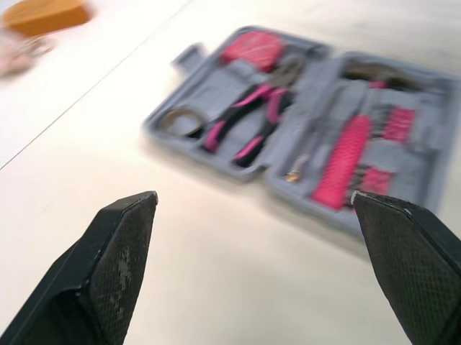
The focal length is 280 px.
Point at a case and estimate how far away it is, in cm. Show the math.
Pixel: (302, 129)
Opposite edges: (165, 98), (446, 168)
Apparent size = sqrt((446 - 165)^2 + (168 - 98)^2) = 290 px
True size: about 24.5 cm
Depth = focal length * true size / apparent size = 280 * 24.5 / 290 = 23.7 cm
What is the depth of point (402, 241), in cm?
7.4
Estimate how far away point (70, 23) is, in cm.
42.0
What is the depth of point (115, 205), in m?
0.081
